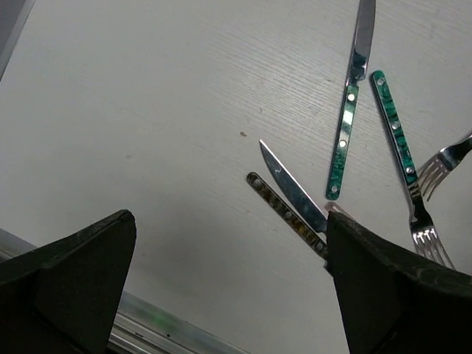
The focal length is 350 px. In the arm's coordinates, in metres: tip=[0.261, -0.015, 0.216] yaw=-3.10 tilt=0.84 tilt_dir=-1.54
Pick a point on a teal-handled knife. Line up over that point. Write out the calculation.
Teal-handled knife: at (366, 10)
Spot straight below the gripper: (234, 187)
Error right in the picture ≈ 0.129 m
Error up in the picture ≈ 0.176 m
Picture right, in the arm's axes = (cos(yaw), sin(yaw)) = (cos(-3.10), sin(-3.10)) = (-0.999, -0.042)
Picture up, in the arm's axes = (-sin(yaw), cos(yaw)) = (0.042, -0.999)
Move = error right × picture right + error up × picture up = 0.129 × (-0.999, -0.042) + 0.176 × (0.042, -0.999) = (-0.121, -0.181) m
New position = tip + move = (0.261, -0.015) + (-0.121, -0.181) = (0.140, -0.196) m
Length of the move = √((-0.121)² + (-0.181)²) = 0.218 m
Lined up before moving (within 0.02 m)? 0.218 ≥ 0.02, so no
